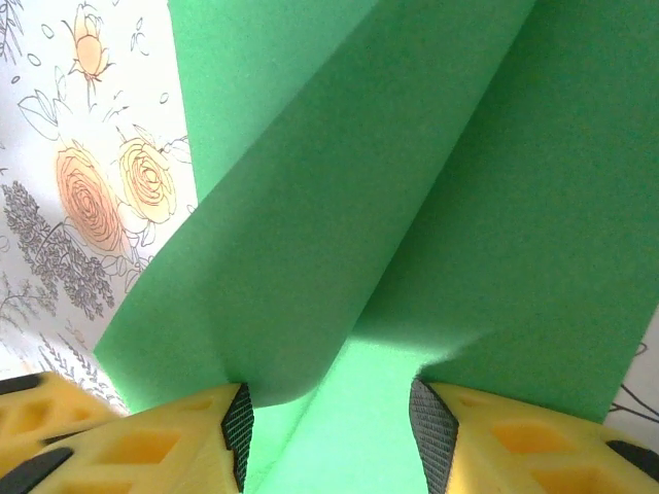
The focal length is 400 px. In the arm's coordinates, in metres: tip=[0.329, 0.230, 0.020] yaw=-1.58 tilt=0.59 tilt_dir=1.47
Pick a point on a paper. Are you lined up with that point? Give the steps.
Paper: at (97, 179)
Where the gripper would land: (357, 377)
Offset right in the image ~ -0.101 m
Offset up in the image ~ 0.040 m
Image right, in the arm's axes = (cos(yaw), sin(yaw)) = (cos(-1.58), sin(-1.58)) = (-0.009, -1.000)
Image up, in the arm's axes = (-sin(yaw), cos(yaw)) = (1.000, -0.009)
Move = offset right * image right + offset up * image up = -0.101 * (-0.009, -1.000) + 0.040 * (1.000, -0.009) = (0.041, 0.101) m
Target = tip + move = (0.329, 0.230) + (0.041, 0.101) = (0.370, 0.331) m
Distance to move = sqrt(0.041**2 + 0.101**2) = 0.109 m
Lined up (within 0.02 m)? 0.109 >= 0.02, so no
